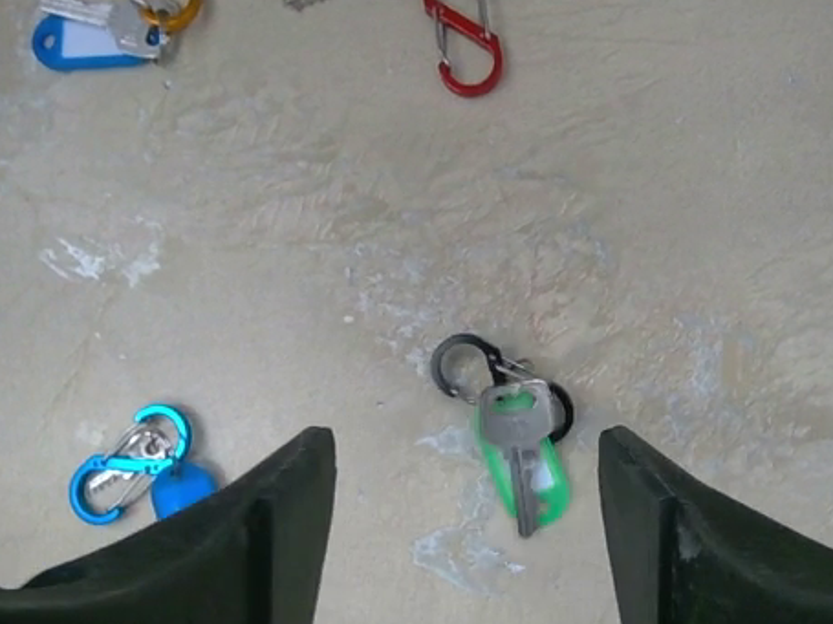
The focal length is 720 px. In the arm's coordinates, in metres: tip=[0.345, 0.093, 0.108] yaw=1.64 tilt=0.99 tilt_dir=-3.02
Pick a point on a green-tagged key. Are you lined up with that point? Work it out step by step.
Green-tagged key: at (520, 463)
Going straight down, the gripper lands at: (494, 439)
Gap right in the image ≈ 0.008 m
Gap up in the image ≈ -0.009 m
Image right, in the arm's axes = (cos(yaw), sin(yaw)) = (cos(1.64), sin(1.64)) = (-0.069, 0.998)
Image up, in the arm's axes = (-sin(yaw), cos(yaw)) = (-0.998, -0.069)
Move = gap right × image right + gap up × image up = 0.008 × (-0.069, 0.998) + (-0.009) × (-0.998, -0.069) = (0.008, 0.009) m
New position = tip + move = (0.345, 0.093) + (0.008, 0.009) = (0.353, 0.102) m
Distance to move = √(0.008² + 0.009²) = 0.012 m
Lined up (within 0.02 m)? 0.012 < 0.02, so yes
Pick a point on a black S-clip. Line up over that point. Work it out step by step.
Black S-clip: at (464, 363)
Going straight down, the gripper lands at: (494, 439)
Gap right in the image ≈ -0.010 m
Gap up in the image ≈ 0.026 m
Image right, in the arm's axes = (cos(yaw), sin(yaw)) = (cos(1.64), sin(1.64)) = (-0.069, 0.998)
Image up, in the arm's axes = (-sin(yaw), cos(yaw)) = (-0.998, -0.069)
Move = gap right × image right + gap up × image up = -0.010 × (-0.069, 0.998) + 0.026 × (-0.998, -0.069) = (-0.025, -0.012) m
New position = tip + move = (0.345, 0.093) + (-0.025, -0.012) = (0.320, 0.081) m
Distance to move = √((-0.025)² + (-0.012)²) = 0.028 m
Already lined up (within 0.02 m)? 0.028 ≥ 0.02, so no
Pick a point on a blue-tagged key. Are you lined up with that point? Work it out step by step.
Blue-tagged key: at (66, 43)
Going straight down, the gripper lands at: (494, 439)
Gap right in the image ≈ -0.154 m
Gap up in the image ≈ 0.145 m
Image right, in the arm's axes = (cos(yaw), sin(yaw)) = (cos(1.64), sin(1.64)) = (-0.069, 0.998)
Image up, in the arm's axes = (-sin(yaw), cos(yaw)) = (-0.998, -0.069)
Move = gap right × image right + gap up × image up = -0.154 × (-0.069, 0.998) + 0.145 × (-0.998, -0.069) = (-0.134, -0.164) m
New position = tip + move = (0.345, 0.093) + (-0.134, -0.164) = (0.211, -0.071) m
Distance to move = √((-0.134)² + (-0.164)²) = 0.212 m
Lined up (within 0.02 m)? 0.212 ≥ 0.02, so no
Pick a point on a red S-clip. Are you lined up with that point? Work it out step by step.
Red S-clip: at (464, 0)
Going straight down, the gripper lands at: (494, 439)
Gap right in the image ≈ -0.008 m
Gap up in the image ≈ 0.154 m
Image right, in the arm's axes = (cos(yaw), sin(yaw)) = (cos(1.64), sin(1.64)) = (-0.069, 0.998)
Image up, in the arm's axes = (-sin(yaw), cos(yaw)) = (-0.998, -0.069)
Move = gap right × image right + gap up × image up = -0.008 × (-0.069, 0.998) + 0.154 × (-0.998, -0.069) = (-0.153, -0.019) m
New position = tip + move = (0.345, 0.093) + (-0.153, -0.019) = (0.192, 0.074) m
Distance to move = √((-0.153)² + (-0.019)²) = 0.154 m
Lined up (within 0.02 m)? 0.154 ≥ 0.02, so no
